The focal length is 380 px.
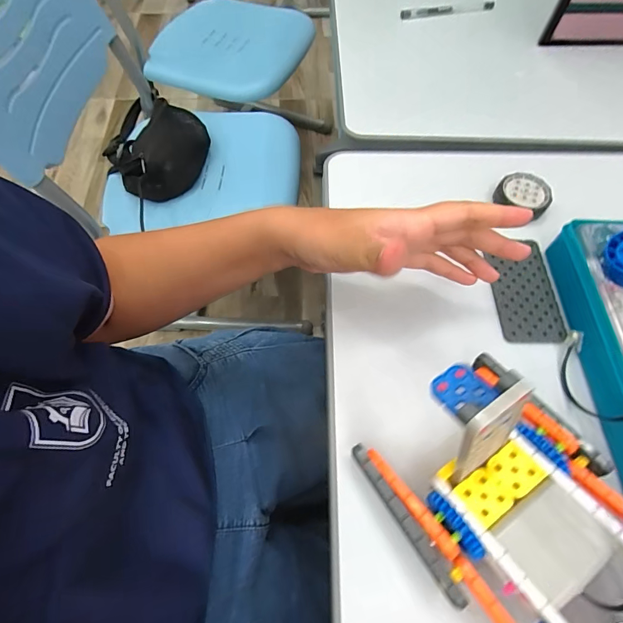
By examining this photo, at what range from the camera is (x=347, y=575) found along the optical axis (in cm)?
23.9

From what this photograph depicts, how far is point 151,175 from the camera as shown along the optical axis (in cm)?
69.9

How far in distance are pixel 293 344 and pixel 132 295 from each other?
9.49 inches

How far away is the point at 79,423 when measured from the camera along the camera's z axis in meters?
0.194

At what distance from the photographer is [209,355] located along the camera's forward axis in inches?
18.51

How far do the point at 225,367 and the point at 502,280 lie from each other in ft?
1.030

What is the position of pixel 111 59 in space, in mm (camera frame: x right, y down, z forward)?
(-677, -853, 1288)

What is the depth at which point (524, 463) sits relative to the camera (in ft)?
0.753

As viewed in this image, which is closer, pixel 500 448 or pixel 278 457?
pixel 500 448

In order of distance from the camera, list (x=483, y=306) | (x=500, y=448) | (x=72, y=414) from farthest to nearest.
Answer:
(x=483, y=306) → (x=500, y=448) → (x=72, y=414)

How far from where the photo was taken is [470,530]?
21.2 cm

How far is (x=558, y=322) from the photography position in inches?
12.20

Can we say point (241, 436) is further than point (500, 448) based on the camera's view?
Yes

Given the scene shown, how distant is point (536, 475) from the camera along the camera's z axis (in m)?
0.224

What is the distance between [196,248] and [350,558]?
0.244 metres

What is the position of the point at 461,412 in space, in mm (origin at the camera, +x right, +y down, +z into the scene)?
(70, 47, 177)

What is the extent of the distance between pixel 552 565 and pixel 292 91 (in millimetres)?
1511

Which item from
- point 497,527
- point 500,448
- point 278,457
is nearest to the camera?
point 497,527

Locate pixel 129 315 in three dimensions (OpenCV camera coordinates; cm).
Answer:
(-15.6, 0.3, 32.6)

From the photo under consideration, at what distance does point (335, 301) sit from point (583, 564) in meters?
0.225

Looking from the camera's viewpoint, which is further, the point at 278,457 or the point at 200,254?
the point at 278,457

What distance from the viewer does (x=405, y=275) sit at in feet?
1.088

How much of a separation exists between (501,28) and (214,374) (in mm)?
604
